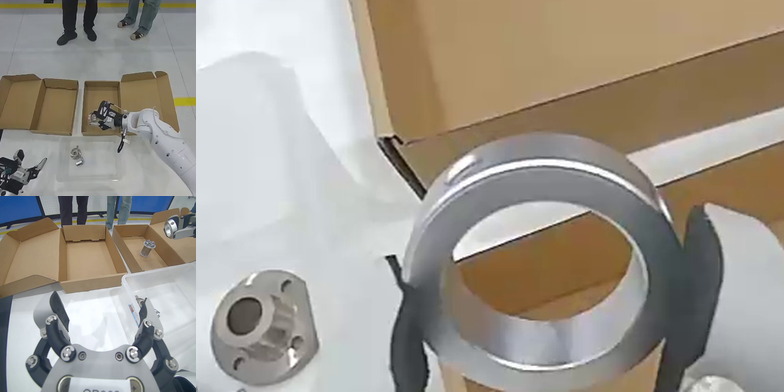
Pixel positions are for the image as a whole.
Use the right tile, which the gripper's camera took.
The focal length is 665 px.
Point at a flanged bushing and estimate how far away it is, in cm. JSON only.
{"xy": [262, 328], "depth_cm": 30.1}
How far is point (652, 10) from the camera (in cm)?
35.1
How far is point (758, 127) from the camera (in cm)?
32.2
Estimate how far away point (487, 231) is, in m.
0.322
